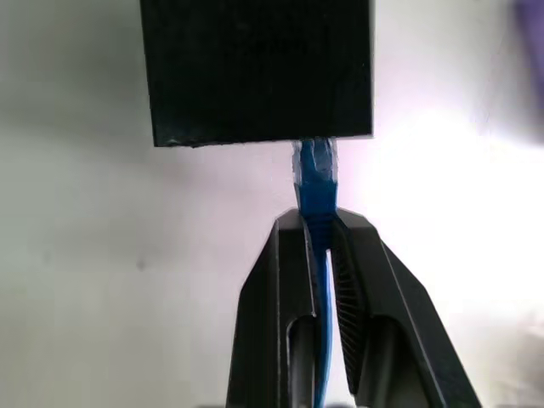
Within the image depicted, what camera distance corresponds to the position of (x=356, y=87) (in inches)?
2.59

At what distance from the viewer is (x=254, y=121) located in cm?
6.5

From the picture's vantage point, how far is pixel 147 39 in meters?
0.062

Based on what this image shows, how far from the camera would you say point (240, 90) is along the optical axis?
64 millimetres

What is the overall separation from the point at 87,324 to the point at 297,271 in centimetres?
7.2

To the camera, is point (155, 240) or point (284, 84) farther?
point (155, 240)

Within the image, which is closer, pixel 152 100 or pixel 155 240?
pixel 152 100

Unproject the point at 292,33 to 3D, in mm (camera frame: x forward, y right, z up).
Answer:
(63, 5, 32)

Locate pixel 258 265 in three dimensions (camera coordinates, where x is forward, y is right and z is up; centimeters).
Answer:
(7.1, -0.2, -1.3)

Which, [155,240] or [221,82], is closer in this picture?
[221,82]

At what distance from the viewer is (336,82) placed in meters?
0.065

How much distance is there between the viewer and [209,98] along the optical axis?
0.064 m

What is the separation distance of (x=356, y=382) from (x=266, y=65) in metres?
0.066

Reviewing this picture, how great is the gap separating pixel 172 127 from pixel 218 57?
16 mm

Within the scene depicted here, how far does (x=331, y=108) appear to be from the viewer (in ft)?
0.216

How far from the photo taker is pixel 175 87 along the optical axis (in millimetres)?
63

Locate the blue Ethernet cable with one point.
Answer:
(317,173)

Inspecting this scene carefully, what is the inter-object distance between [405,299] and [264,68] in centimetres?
5.1
